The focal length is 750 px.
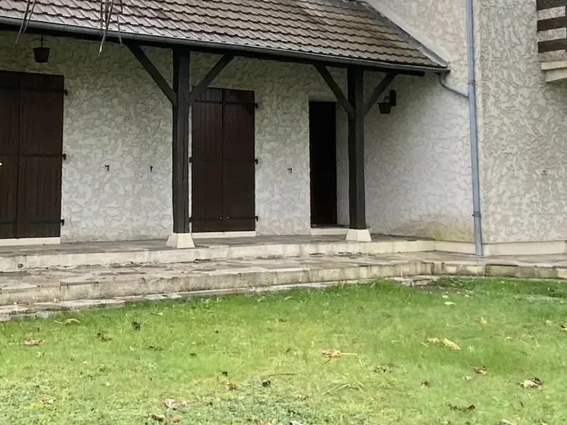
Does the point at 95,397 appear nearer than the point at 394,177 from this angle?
Yes

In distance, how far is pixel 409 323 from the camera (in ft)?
24.0

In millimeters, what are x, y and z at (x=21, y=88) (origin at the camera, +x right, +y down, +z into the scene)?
(-3484, -1627, 9555)

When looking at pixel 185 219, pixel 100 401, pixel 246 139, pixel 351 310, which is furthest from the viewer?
pixel 246 139

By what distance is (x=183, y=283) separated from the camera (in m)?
8.25

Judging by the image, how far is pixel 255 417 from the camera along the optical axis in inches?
171

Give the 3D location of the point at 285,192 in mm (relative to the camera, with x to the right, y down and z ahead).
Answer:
(-6, -347, 12476)

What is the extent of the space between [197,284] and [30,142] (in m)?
3.20

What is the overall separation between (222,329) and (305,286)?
275 cm

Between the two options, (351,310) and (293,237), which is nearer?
(351,310)

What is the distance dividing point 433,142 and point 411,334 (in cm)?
651

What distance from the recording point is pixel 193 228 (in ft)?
37.6

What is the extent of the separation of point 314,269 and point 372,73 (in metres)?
5.02

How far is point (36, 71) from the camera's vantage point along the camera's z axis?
31.6ft

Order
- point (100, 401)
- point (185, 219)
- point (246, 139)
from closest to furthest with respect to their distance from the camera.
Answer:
point (100, 401) < point (185, 219) < point (246, 139)

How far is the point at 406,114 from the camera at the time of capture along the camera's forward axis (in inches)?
521

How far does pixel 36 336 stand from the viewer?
6.07m

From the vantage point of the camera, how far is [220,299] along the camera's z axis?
8.21 meters

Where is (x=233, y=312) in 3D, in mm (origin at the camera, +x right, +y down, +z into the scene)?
(-505, 940, 7447)

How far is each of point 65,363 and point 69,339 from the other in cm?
77

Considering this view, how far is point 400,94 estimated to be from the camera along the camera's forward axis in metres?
13.3

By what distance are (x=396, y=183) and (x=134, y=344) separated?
8.24m

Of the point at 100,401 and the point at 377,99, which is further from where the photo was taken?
the point at 377,99
